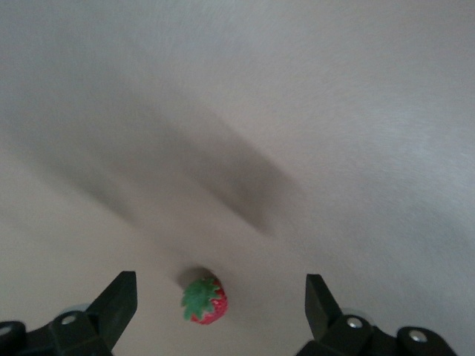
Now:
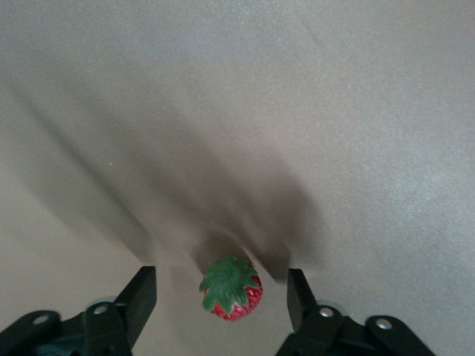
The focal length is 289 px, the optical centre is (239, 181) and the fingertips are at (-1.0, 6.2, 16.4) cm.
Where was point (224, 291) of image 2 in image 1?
[195, 305]
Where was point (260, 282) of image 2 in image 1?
[224, 292]
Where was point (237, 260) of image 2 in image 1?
[205, 280]
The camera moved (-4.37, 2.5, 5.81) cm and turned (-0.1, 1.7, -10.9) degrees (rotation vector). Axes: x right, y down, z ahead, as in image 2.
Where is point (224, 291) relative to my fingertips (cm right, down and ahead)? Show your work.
Match in image 1: (195, 305)
Lens distortion: small
Corrected for the turn = (195, 305) rotated by (0.1, -1.7, 10.9) degrees = (163, 294)
Disparity in x = 163 − 224 = -61 px
Pixels from centre = 163 − 239 = -76 px
Depth = (focal length × move right − pixels from centre × move ahead) / disparity = (289 × (-4.37) − (-76) × 5.81) / (-61) = (-1262.93 − (-441.56)) / (-61) = -821.37 / (-61) = 13.5 cm
Right of the camera = (x − centre x) × depth / focal length = (224 − 239) × 13.5 / 289 = -0.7 cm
Down from the camera = (y − centre y) × depth / focal length = (291 − 181) × 13.5 / 289 = 5.1 cm
Offset = (right, down, depth) − fingertips = (-0.7, 5.1, 13.5) − (-1.0, 6.2, 16.4) = (0.3, -1.1, -2.9) cm
Between the fingers? maybe
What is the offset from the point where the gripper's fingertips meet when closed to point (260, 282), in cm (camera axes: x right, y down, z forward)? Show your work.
Match in image 1: (224, 292)
Lens distortion: small
Corrected for the turn = (224, 292) rotated by (0.1, -1.7, 10.9) degrees = (195, 286)
Disparity in x = 195 − 260 = -65 px
Pixels from centre = 195 − 239 = -44 px
Depth = (focal length × move right − pixels from centre × move ahead) / disparity = (289 × (-4.37) − (-44) × 5.81) / (-65) = (-1262.93 − (-255.64)) / (-65) = -1007.29 / (-65) = 15.5 cm
Right of the camera = (x − centre x) × depth / focal length = (260 − 239) × 15.5 / 289 = 1.1 cm
Down from the camera = (y − centre y) × depth / focal length = (282 − 181) × 15.5 / 289 = 5.4 cm
Offset = (right, down, depth) − fingertips = (1.1, 5.4, 15.5) − (-1.0, 6.2, 16.4) = (2.1, -0.8, -0.9) cm
Between the fingers? maybe
